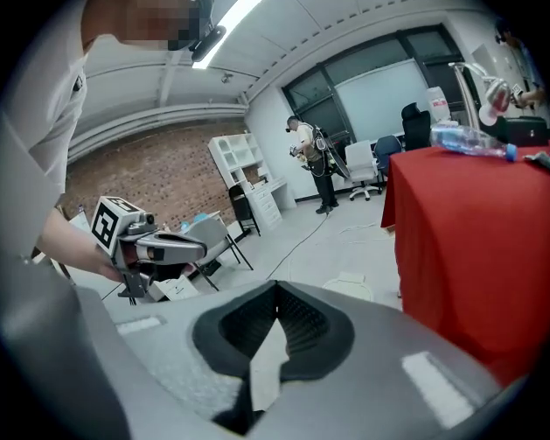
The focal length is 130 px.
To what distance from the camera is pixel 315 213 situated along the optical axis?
2.172 m

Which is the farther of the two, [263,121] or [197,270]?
[263,121]

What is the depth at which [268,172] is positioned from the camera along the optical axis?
2.829 m

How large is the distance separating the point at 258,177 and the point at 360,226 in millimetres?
2333

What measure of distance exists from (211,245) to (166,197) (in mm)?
1360

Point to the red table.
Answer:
(474,250)

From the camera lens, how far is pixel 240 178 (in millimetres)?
2434

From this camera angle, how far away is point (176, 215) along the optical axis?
1.782 meters

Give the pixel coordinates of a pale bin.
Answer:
[349, 283]

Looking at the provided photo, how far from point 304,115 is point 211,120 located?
195.2 cm

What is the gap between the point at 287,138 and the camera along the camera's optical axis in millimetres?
2454

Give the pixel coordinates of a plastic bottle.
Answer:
[469, 141]

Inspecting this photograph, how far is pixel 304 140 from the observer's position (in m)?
1.586

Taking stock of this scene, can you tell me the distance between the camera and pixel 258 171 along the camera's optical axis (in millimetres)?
2781

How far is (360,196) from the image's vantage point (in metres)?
1.937

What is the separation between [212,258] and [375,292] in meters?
1.374

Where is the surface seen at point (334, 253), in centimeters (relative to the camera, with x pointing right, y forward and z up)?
(55.6, 115.9, -31.4)

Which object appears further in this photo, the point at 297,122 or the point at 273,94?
the point at 273,94

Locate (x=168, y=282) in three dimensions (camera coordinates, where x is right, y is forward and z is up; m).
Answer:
(-1.238, 1.213, -0.742)

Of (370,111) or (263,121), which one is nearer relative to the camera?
(370,111)
